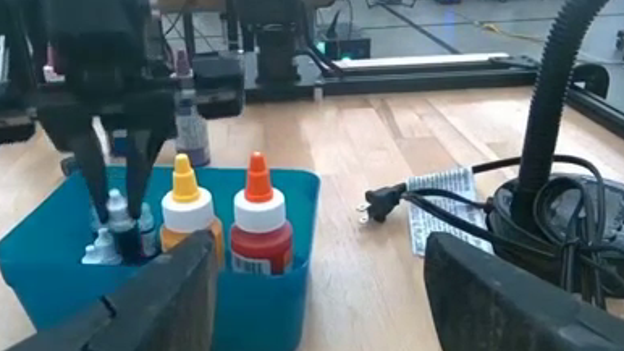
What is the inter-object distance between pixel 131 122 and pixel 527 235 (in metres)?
0.274

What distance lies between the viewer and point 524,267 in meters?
0.375

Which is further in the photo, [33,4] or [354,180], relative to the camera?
[354,180]

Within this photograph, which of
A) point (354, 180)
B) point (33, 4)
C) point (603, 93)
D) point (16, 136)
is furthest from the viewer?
point (603, 93)

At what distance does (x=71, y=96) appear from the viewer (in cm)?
30.9

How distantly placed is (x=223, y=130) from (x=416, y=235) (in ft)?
1.021

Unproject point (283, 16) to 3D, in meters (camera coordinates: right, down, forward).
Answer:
(-0.037, -0.200, 0.669)

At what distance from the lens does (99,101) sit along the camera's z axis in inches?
12.31

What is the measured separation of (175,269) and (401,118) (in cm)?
59.4

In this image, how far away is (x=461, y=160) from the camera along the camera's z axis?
54.5 cm

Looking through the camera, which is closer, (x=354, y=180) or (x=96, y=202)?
(x=96, y=202)

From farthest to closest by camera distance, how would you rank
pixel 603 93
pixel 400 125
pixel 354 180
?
pixel 603 93, pixel 400 125, pixel 354 180

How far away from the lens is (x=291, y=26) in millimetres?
697

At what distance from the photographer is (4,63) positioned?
0.649 metres

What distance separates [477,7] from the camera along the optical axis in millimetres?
4171

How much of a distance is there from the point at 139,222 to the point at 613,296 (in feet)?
0.957

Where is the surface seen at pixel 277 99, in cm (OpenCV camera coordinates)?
(-5.0, -10.5, 73.4)

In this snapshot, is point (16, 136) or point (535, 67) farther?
point (535, 67)

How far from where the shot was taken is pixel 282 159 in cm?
55.9

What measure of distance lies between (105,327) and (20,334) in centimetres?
31.1

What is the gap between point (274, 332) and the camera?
0.289 meters

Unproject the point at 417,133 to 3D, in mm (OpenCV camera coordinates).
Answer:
(120, -48, 617)

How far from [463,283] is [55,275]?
0.245m
